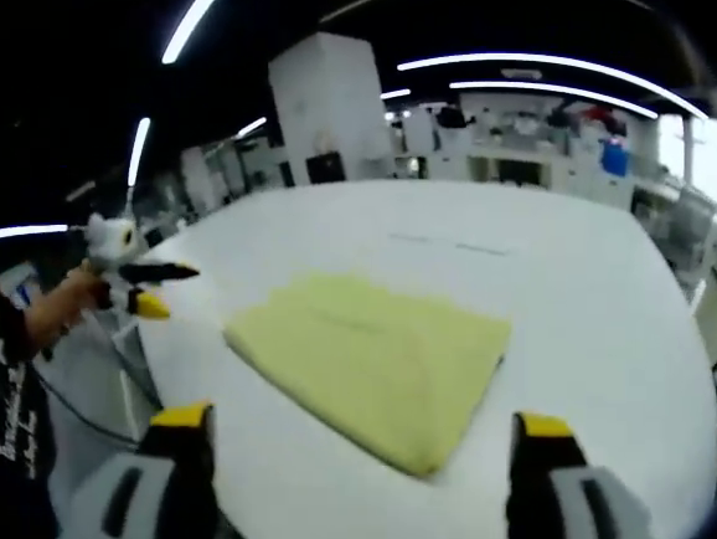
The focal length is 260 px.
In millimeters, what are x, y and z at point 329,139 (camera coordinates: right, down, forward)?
(-331, -1501, 2727)

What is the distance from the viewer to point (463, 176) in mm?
2199

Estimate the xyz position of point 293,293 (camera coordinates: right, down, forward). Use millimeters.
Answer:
(-117, 43, 458)

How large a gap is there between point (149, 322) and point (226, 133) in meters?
5.717

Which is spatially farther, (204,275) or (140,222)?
(140,222)

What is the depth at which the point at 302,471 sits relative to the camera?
18.1 centimetres

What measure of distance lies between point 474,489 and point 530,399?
110 mm

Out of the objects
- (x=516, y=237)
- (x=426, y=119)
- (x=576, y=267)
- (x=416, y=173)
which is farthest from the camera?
(x=416, y=173)

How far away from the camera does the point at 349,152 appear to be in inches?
110.68

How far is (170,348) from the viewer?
1.244 ft

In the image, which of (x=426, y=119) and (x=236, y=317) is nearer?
(x=236, y=317)

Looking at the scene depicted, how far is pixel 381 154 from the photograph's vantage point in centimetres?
267.6

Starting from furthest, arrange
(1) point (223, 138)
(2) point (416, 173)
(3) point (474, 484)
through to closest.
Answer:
(1) point (223, 138), (2) point (416, 173), (3) point (474, 484)

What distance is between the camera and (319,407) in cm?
24.4

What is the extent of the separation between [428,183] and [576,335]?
0.966 meters

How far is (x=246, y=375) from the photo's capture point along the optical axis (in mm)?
302

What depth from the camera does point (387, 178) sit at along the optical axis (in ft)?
10.515

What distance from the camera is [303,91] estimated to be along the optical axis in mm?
2567

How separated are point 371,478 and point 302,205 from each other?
1.083 metres

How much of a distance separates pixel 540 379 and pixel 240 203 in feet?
6.532

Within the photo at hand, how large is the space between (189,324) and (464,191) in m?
0.949

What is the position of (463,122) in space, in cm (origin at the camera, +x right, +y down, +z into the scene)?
(174.3, -251.5, 363.6)
